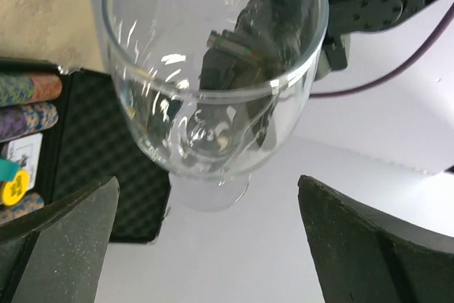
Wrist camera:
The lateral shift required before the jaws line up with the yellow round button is 26.4 cm left.
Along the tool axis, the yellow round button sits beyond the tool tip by 13.7 cm.
